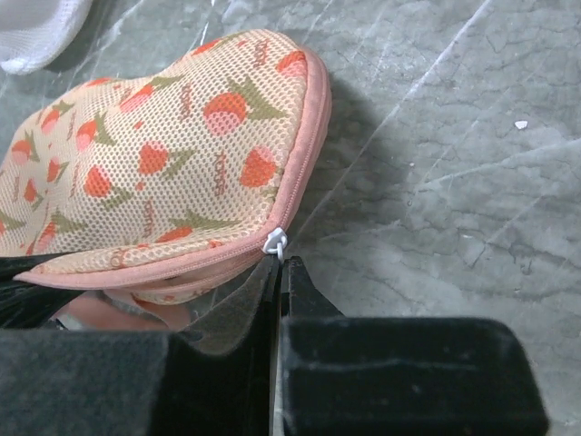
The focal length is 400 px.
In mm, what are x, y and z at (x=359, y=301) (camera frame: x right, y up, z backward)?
(35, -42, -198)

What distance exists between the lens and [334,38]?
215 millimetres

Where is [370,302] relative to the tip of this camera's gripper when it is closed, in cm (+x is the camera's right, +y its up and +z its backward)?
(4.2, -2.4, -4.5)

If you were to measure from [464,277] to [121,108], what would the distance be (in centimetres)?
21.4

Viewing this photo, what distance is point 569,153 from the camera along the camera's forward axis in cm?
15.2

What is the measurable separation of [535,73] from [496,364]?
171 millimetres

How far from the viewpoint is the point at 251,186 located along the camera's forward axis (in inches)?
6.78

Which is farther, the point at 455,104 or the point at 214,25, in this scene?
the point at 214,25

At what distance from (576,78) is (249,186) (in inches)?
5.50

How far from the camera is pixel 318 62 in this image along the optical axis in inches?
6.95

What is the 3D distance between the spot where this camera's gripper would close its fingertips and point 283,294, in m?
0.047

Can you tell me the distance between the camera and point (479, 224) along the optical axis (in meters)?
0.169

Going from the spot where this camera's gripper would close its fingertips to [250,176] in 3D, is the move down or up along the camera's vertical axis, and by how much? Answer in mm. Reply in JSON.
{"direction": "up", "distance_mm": 36}

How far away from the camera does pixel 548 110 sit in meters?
0.156

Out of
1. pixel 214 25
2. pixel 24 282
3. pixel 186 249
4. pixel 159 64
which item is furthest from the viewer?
pixel 159 64

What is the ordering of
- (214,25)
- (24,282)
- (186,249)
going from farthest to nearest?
(214,25) > (24,282) > (186,249)

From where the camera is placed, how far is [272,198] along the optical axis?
164mm

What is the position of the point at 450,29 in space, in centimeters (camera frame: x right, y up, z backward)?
(7.5, 8.8, -18.0)

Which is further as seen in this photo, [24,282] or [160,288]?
[24,282]

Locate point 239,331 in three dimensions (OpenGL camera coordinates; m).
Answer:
(-0.010, -0.022, -0.077)

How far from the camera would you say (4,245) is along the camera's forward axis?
26.7 cm

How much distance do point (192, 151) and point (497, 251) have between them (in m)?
0.147

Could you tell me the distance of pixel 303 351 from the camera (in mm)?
32

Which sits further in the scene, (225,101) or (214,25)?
(214,25)

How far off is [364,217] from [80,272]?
0.134 meters

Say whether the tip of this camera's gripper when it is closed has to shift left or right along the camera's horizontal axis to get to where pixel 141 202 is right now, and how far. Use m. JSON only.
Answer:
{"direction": "left", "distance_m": 0.076}

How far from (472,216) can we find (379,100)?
74 millimetres
